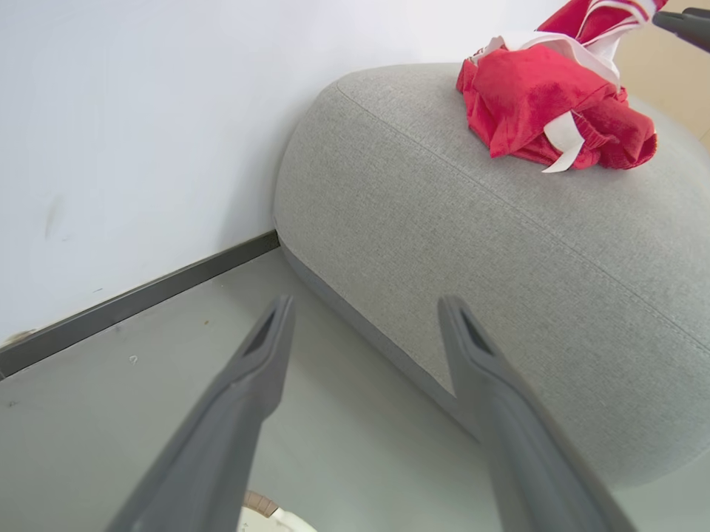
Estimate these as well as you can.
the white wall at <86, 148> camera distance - 12.7 in
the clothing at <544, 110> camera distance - 11.9 in
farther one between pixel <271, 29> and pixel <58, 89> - pixel <271, 29>
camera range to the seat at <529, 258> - 12.4 in
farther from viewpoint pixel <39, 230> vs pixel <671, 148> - pixel <671, 148>
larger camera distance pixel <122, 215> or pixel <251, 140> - pixel <251, 140>
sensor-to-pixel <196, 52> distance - 13.1 in
